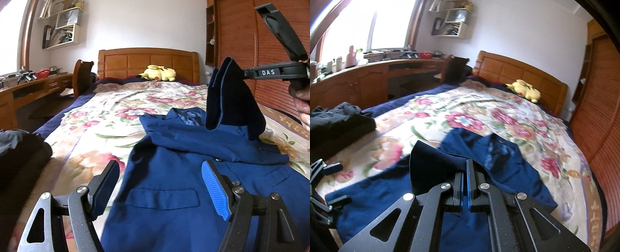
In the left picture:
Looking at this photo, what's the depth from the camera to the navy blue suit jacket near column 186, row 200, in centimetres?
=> 21.3
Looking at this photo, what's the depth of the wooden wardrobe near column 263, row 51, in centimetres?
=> 76.4
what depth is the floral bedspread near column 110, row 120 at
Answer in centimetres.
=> 58.5
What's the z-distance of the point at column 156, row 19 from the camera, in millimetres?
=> 1567
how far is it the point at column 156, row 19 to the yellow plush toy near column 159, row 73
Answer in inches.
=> 35.6
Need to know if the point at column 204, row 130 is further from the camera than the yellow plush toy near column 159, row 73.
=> nope
